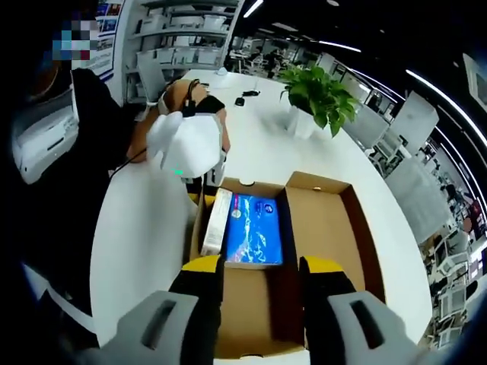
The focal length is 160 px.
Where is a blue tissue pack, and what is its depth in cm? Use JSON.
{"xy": [253, 223], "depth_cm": 28.2}
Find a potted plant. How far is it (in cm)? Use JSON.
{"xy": [318, 98], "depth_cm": 50.0}
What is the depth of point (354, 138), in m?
1.451
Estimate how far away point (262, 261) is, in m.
0.242
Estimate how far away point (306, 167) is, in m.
0.539
